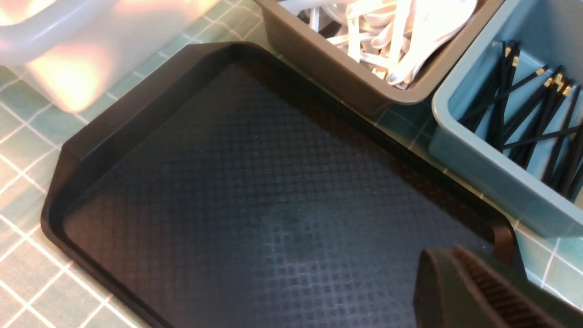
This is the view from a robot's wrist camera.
What's the depth of the black tray @ x=227, y=181 in this frame?
Options: 271 mm | 423 mm
423 mm
Guess how far the spot at x=230, y=137 is from the lens.
Options: 216 mm | 310 mm | 446 mm
446 mm
Range to the spot at x=115, y=153?
Options: 132 mm | 231 mm | 406 mm
406 mm
Report the point-to-point distance between the spot at x=102, y=32 and the black tray @ x=227, y=181.
Options: 56 mm | 321 mm | 100 mm | 179 mm
179 mm
Between the spot at x=115, y=153 and the spot at x=230, y=137, what's the distance?
Options: 280 mm | 114 mm | 73 mm | 179 mm
114 mm
Depth-wise, how much farther is the spot at x=293, y=161 than the spot at x=102, y=32?
Options: 128 mm | 236 mm | 69 mm | 437 mm
69 mm
